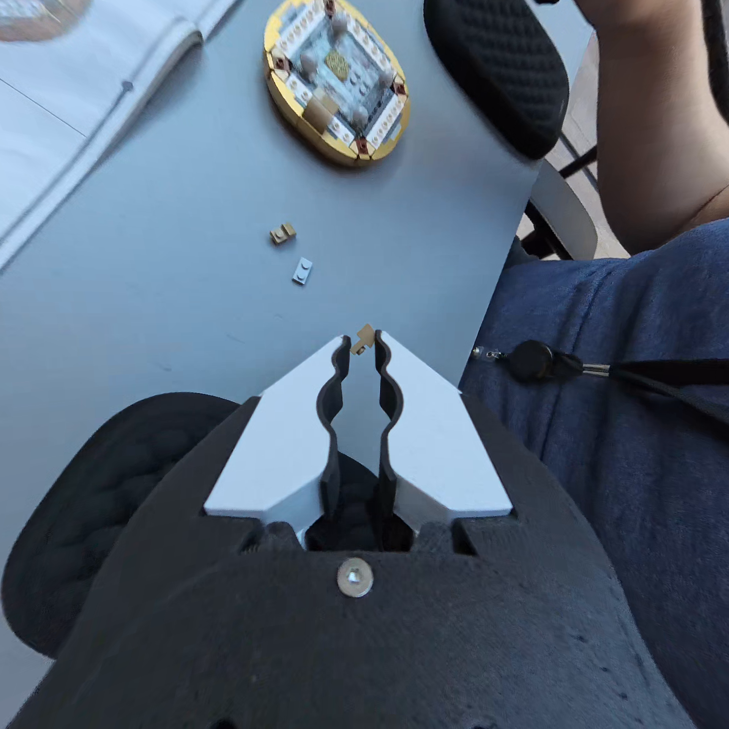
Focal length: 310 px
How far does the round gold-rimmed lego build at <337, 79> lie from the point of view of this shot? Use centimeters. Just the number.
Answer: 19.9
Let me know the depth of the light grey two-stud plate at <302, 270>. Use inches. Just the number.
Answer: 7.8
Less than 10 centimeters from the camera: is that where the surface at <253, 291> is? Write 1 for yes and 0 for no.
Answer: 0
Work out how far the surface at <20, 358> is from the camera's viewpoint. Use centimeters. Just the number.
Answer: 13.8
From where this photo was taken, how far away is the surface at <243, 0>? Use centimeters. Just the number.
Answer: 19.0
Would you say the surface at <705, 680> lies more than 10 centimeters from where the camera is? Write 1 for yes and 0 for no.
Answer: 1
